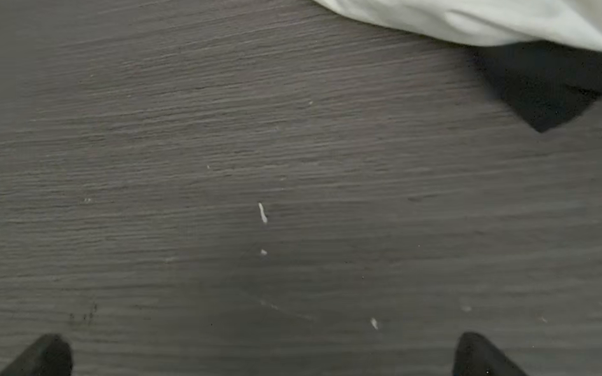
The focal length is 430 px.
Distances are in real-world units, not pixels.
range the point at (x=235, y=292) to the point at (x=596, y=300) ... 14.3 cm.
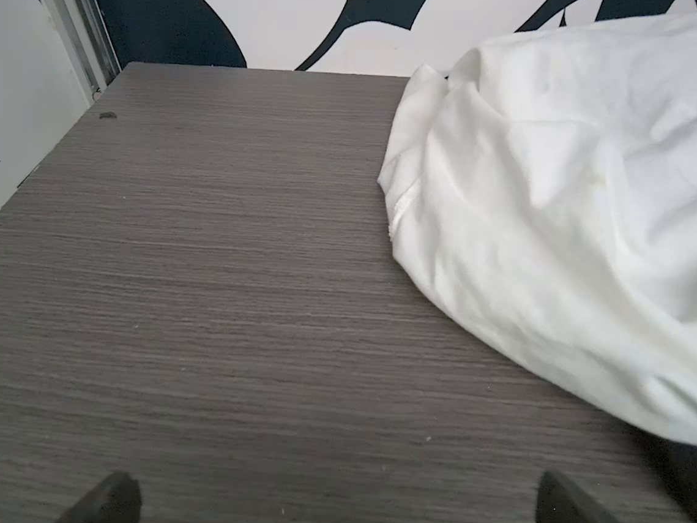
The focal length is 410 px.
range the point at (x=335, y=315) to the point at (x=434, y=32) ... 32.6 cm.
